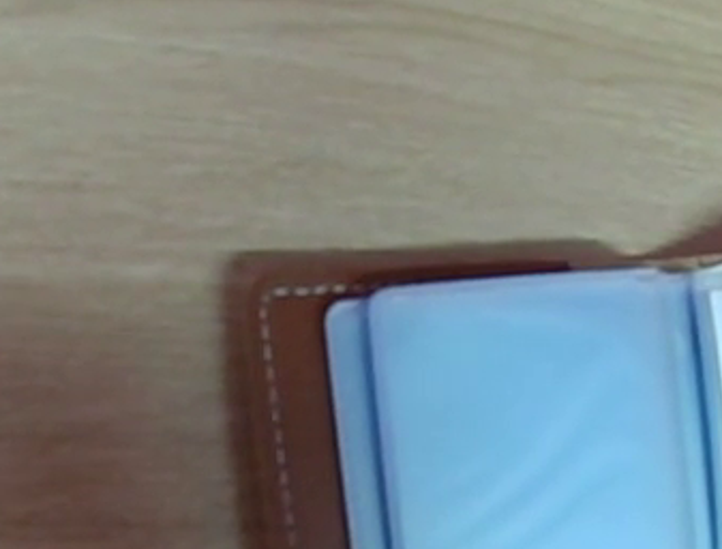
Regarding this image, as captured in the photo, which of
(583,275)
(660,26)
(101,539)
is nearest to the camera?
(101,539)

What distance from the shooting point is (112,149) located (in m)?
0.134

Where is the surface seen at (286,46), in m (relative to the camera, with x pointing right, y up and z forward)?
(-0.012, 0.038, 0.146)

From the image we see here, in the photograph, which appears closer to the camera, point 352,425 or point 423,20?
point 352,425

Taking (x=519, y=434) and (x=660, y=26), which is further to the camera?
(x=660, y=26)

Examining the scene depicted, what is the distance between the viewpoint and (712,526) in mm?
149

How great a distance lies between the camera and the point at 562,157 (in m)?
0.160

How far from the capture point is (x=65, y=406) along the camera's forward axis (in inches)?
4.90

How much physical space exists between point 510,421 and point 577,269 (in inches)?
1.43

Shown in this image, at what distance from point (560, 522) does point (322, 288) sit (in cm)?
5.1

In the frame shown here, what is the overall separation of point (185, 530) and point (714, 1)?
155 millimetres

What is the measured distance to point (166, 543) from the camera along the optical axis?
0.412 feet

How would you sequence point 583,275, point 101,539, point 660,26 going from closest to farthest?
point 101,539
point 583,275
point 660,26

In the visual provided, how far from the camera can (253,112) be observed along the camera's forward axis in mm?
142

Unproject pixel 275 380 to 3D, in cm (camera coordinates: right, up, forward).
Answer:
(-1.2, -1.5, 12.7)

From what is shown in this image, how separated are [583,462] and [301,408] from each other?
1.80 inches

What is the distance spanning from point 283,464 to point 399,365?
2.2 cm

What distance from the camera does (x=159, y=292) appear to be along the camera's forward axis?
0.132 m

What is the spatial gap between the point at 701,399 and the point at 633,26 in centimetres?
7.6

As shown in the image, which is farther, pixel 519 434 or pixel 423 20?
pixel 423 20

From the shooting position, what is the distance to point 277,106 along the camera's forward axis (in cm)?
14.4

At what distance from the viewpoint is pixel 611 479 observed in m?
0.139

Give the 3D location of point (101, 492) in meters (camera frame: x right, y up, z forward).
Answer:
(-0.038, -0.030, 0.124)
